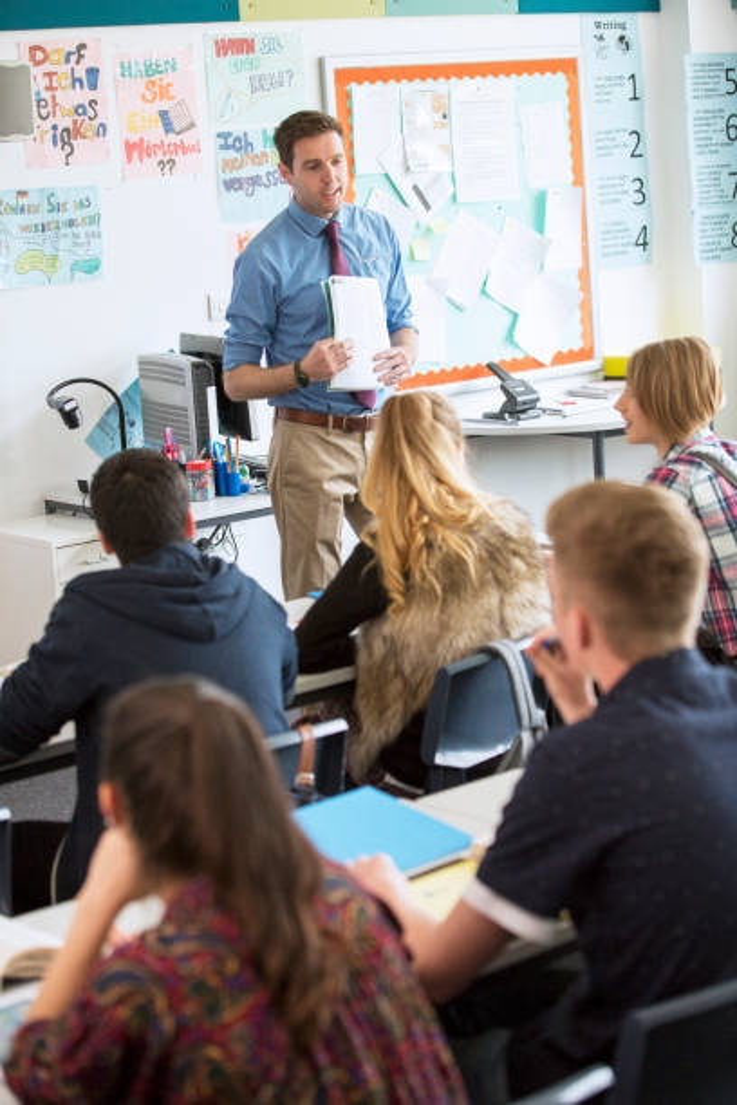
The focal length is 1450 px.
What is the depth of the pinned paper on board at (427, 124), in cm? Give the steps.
Endpoints: (425, 88), (428, 172)
True size ~ 33.2 cm
Size in the image = sqrt((428 - 425)**2 + (172 - 88)**2) = 84 px
Distance from the camera = focal length * true size / size in the image = 1450 * 33.2 / 84 = 573.1 cm
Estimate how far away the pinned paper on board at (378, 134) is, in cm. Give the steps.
Endpoints: (373, 84), (376, 174)
True size ~ 34.4 cm
Size in the image = sqrt((376 - 373)**2 + (174 - 84)**2) = 90 px
Distance from the camera = focal length * true size / size in the image = 1450 * 34.4 / 90 = 554.2 cm
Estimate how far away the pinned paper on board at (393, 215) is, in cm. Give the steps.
Endpoints: (371, 188), (413, 239)
True size ~ 25.8 cm
Size in the image = sqrt((413 - 371)**2 + (239 - 188)**2) = 66 px
Distance from the camera = focal length * true size / size in the image = 1450 * 25.8 / 66 = 566.8 cm
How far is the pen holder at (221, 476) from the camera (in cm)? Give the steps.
Endpoints: (220, 461), (221, 496)
True size ~ 11.5 cm
Size in the image = sqrt((221 - 220)**2 + (496 - 461)**2) = 35 px
Distance from the camera = focal length * true size / size in the image = 1450 * 11.5 / 35 = 476.4 cm
